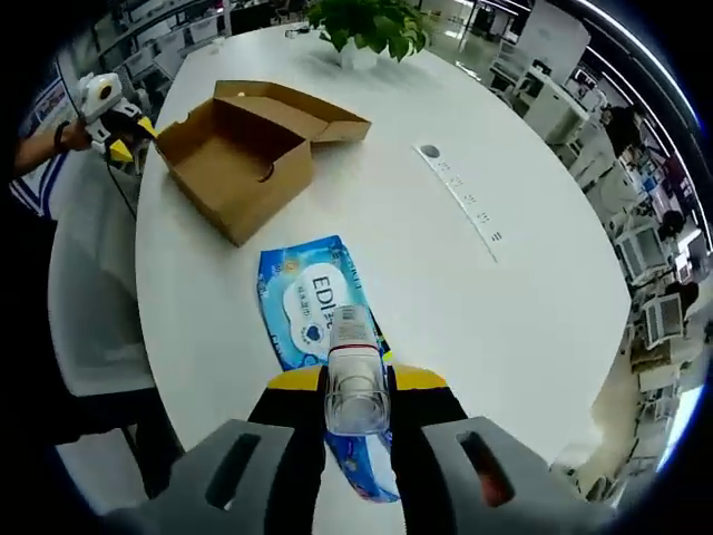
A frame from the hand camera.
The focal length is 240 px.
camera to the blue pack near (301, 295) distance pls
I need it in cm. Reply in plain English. Along the camera's viewing axis, the blue pack near (301, 295) is 24.9 cm out.
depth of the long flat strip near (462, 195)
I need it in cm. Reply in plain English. The long flat strip near (462, 195) sits 38.4 cm from the camera.
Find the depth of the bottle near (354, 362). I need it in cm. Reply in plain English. The bottle near (354, 362) is at a depth of 10.9 cm.
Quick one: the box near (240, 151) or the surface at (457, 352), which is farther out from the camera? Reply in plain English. Of the surface at (457, 352) and the box near (240, 151), the one farther from the camera is the box near (240, 151).
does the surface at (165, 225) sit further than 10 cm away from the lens yes
